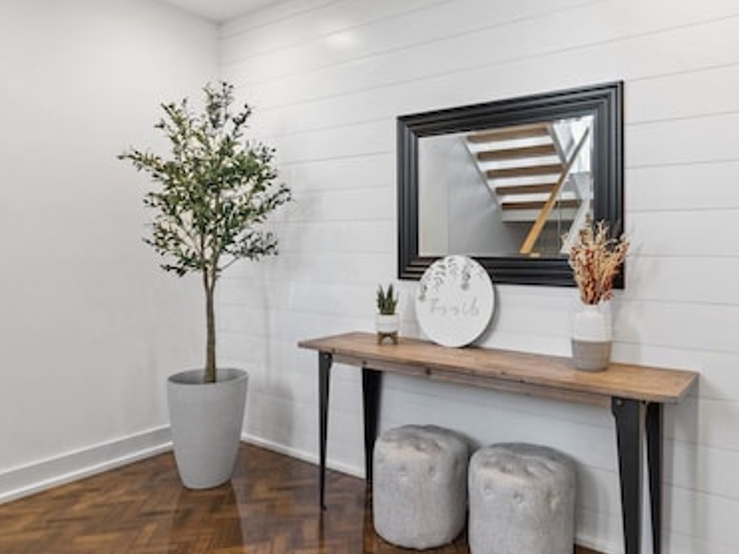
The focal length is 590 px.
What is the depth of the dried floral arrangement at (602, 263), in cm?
230.7
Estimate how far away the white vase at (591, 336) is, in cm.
227.5
